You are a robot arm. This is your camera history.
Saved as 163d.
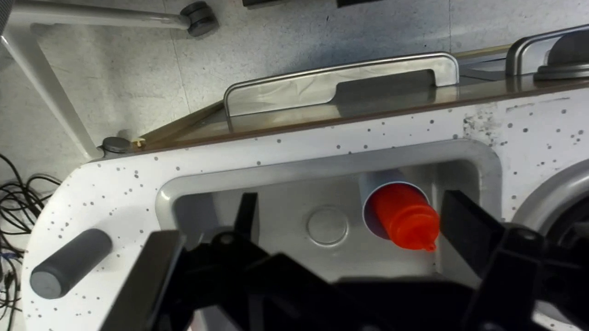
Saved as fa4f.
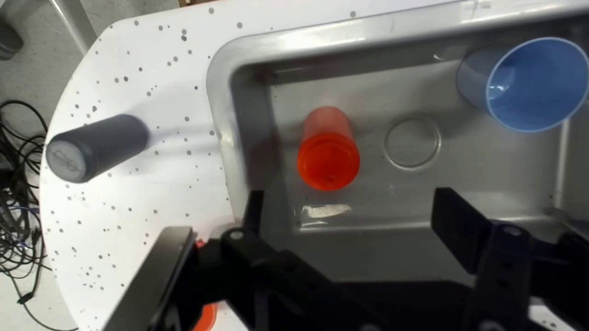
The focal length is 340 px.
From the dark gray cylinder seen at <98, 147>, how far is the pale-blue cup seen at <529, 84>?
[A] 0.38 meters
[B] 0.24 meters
B
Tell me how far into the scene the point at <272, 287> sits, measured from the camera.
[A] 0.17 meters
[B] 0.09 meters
B
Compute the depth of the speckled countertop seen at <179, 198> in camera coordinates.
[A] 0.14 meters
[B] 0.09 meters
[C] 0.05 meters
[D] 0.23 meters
D
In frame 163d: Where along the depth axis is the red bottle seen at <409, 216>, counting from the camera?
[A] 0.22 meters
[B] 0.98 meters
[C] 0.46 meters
A
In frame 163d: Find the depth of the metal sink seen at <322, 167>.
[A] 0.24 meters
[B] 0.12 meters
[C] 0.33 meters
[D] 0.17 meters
A
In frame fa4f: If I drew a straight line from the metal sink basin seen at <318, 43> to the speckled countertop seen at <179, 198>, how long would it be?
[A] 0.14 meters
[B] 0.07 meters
A
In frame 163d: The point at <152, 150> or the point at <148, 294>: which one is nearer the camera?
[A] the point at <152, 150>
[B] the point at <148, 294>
B
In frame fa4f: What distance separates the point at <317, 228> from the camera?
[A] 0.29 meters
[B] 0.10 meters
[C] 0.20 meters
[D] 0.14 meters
A
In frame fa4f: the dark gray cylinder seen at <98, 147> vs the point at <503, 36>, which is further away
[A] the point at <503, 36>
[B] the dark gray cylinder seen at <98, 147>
A
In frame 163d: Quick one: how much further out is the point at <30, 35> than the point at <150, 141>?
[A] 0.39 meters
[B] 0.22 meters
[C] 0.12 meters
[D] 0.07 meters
A
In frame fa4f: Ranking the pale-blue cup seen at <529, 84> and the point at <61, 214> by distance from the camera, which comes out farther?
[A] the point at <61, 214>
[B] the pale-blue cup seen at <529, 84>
A
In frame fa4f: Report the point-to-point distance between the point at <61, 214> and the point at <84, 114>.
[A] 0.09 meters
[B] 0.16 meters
A
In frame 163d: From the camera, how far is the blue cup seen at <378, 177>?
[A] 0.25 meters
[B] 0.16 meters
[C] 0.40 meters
A
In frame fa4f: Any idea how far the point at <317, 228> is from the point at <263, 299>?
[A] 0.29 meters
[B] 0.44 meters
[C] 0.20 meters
C
